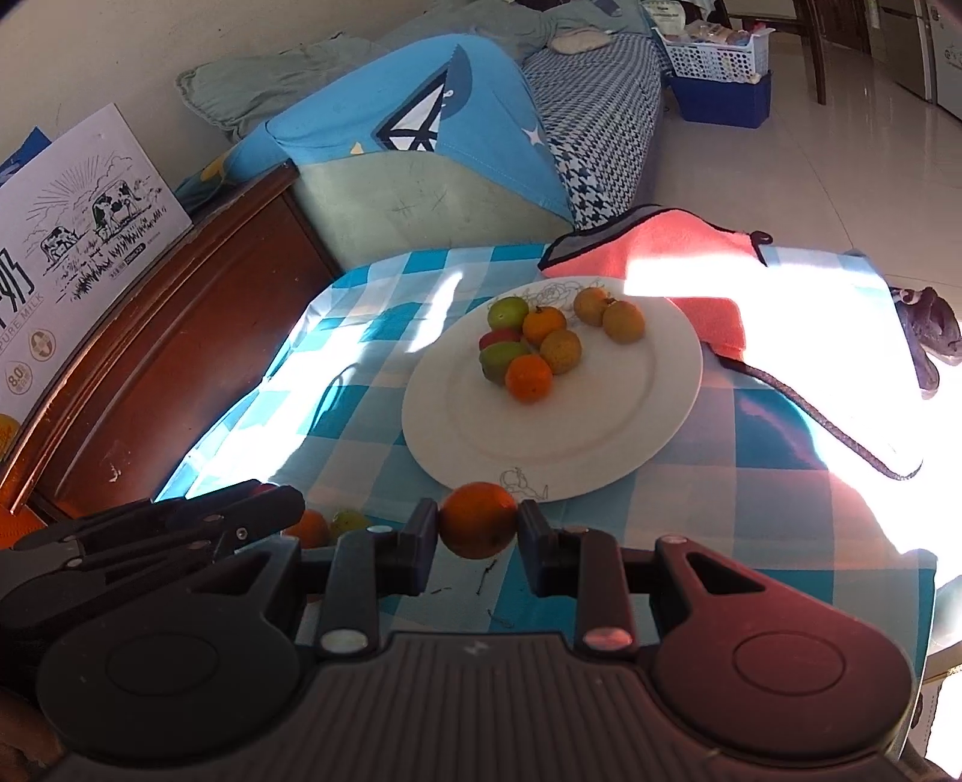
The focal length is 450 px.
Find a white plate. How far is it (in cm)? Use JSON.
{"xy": [606, 416], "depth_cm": 25.6}
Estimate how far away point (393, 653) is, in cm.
5.4
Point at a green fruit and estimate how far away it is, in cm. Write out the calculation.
Position in the image: (505, 313)
Edge pixels: (488, 312), (526, 314)
Size in pixels = √((526 - 488)² + (314 - 312)²) = 38 px
Real size ≈ 2.9 cm
Depth = focal length × real size / size in pixels = 450 × 2.9 / 38 = 34.3 cm
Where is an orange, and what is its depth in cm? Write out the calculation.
Position in the image: (479, 514)
Edge pixels: (477, 482), (477, 559)
Size in pixels = 559 - 482 = 77 px
Real size ≈ 2.3 cm
Depth = focal length × real size / size in pixels = 450 × 2.3 / 77 = 13.4 cm
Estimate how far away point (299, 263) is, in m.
0.51
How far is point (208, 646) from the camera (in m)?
0.05
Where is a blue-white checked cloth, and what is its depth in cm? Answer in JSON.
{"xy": [750, 479], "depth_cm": 20.1}
